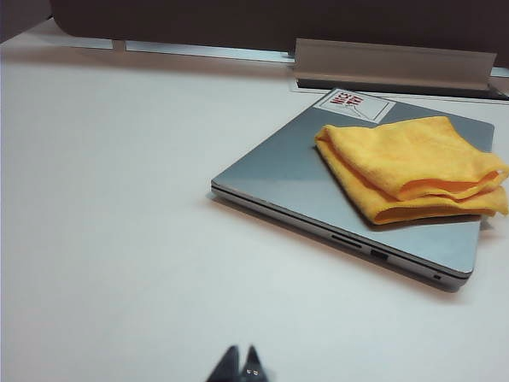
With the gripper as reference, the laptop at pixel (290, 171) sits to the right.
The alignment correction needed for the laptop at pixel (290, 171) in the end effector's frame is 16 mm right and 74 mm down.
